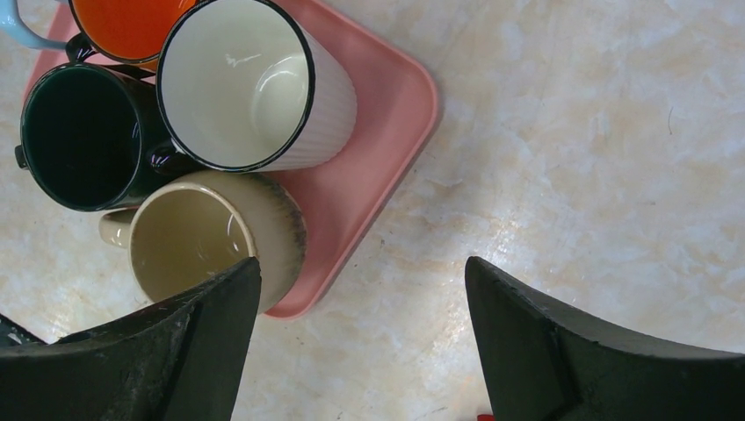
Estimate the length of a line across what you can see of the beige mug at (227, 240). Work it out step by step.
True size ≈ 13.4 cm
Edges: (100, 227), (305, 248)
Size in pixels = √((305 − 100)² + (248 − 227)²) = 206 px
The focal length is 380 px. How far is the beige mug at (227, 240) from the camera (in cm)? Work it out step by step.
Distance = focal length × true size ÷ size in pixels = 380 × 13.4 ÷ 206 = 24.7 cm
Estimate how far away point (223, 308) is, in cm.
10.8
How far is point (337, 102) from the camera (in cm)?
22.4
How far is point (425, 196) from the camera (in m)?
0.276
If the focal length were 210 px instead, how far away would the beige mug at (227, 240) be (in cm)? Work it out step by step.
Distance = focal length × true size ÷ size in pixels = 210 × 13.4 ÷ 206 = 13.7 cm
